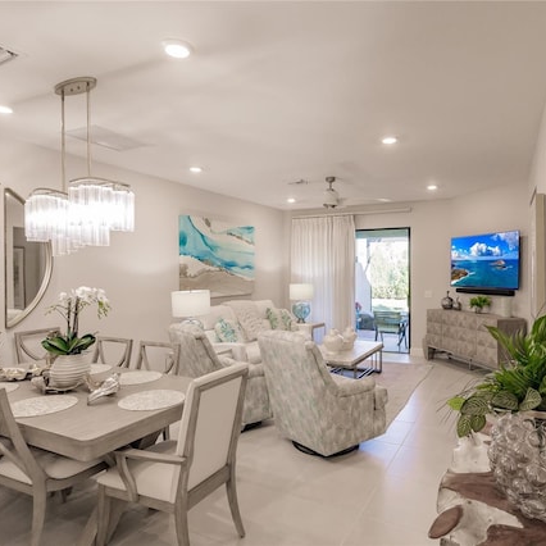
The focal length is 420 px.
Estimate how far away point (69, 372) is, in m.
2.582
